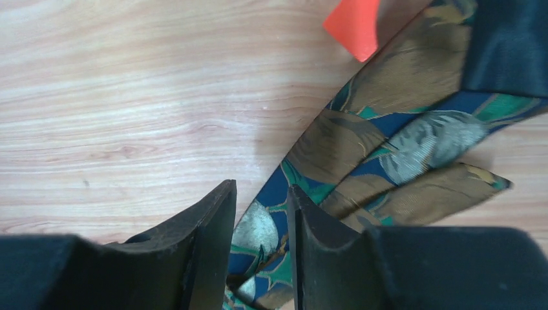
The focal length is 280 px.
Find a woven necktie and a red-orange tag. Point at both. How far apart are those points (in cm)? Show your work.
Woven necktie: pixel (358, 177), depth ≈ 15.6 cm
Red-orange tag: pixel (351, 22), depth ≈ 11.1 cm
Offset in the image plane ≈ 6.9 cm
Depth offset = 15.6 - 11.1 = 4.5 cm
Total distance = √(offset in the image plane² + depth offset²) = √(6.9² + 4.5²) = 8.2 cm
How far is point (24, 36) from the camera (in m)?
0.169
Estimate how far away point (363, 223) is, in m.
0.163
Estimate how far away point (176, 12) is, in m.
0.147
